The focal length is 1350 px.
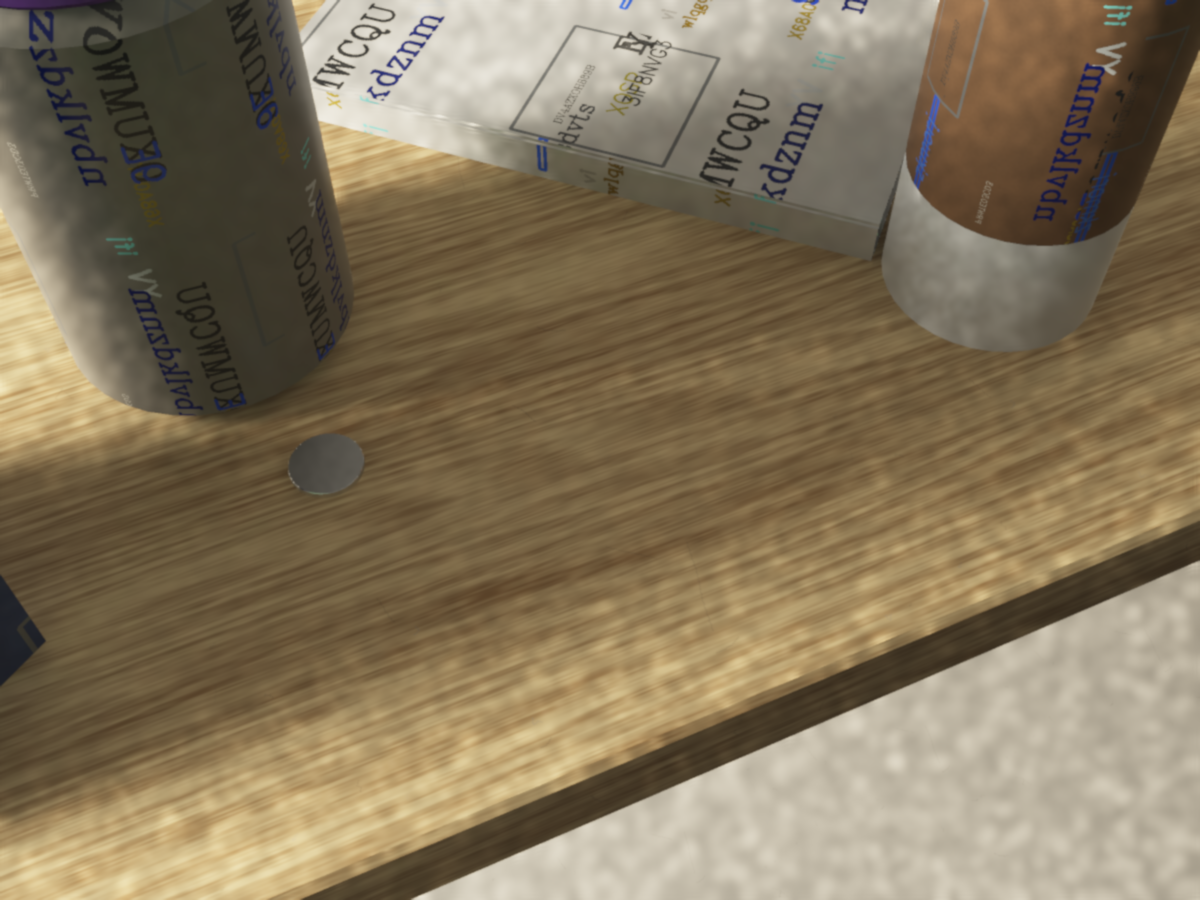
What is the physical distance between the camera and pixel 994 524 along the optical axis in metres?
0.33

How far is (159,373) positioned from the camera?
33.5 cm

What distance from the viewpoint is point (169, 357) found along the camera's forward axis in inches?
12.98

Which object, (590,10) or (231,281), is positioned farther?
(590,10)

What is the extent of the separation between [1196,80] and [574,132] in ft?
0.67

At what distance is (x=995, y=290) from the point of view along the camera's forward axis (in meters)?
0.35

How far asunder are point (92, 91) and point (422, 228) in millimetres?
139

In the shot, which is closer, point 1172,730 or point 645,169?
point 645,169

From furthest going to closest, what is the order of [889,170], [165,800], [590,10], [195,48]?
[590,10]
[889,170]
[165,800]
[195,48]

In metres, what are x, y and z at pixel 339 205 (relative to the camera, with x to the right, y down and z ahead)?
(-0.078, -0.073, 0.403)

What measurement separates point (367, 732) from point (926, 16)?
289mm

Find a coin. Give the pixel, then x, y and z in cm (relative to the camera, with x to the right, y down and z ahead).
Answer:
(326, 465), at (-6.9, 0.4, 34.3)

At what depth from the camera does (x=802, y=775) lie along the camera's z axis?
114.3cm

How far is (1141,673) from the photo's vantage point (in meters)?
1.20

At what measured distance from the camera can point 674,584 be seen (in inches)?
12.74

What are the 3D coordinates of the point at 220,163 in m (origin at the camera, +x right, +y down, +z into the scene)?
(-0.082, -0.062, 0.292)

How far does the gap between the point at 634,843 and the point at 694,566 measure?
2.742 ft

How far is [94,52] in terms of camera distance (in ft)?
0.85
